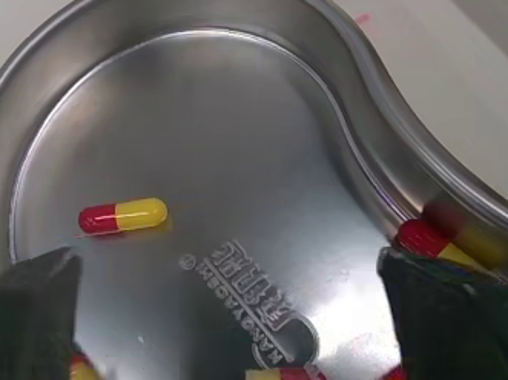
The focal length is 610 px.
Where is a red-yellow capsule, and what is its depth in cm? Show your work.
Position in the image: (137, 213)
Endpoints: (78, 223), (166, 210)
Apparent span = √((166 − 78)² + (223 − 210)²) = 89 px
Physical span ≈ 2.3 cm
Depth = focal length × physical span ÷ apparent span = 610 × 2.3 ÷ 89 = 15.8 cm
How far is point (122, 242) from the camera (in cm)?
15.7
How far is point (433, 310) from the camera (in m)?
0.09
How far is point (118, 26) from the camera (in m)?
0.17
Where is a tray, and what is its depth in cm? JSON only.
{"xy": [212, 88], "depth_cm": 16.6}
